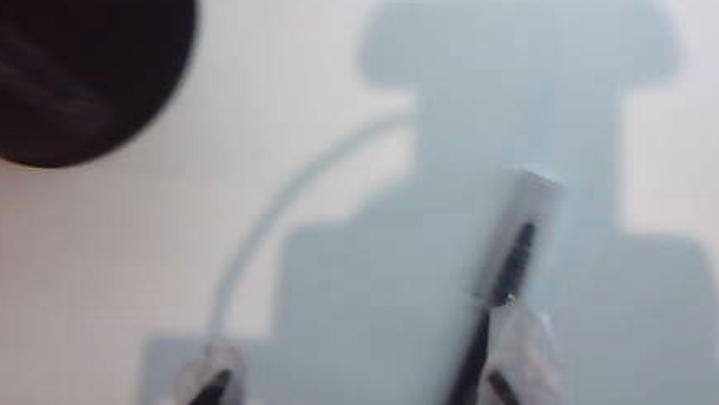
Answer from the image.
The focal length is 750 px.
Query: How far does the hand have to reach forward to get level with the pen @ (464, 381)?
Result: About 63 millimeters
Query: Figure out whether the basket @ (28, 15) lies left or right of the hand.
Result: Left
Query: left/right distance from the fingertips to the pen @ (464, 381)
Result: Right by 16 millimeters
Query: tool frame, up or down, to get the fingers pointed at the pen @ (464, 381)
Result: Down
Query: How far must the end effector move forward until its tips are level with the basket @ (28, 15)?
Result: About 82 millimeters
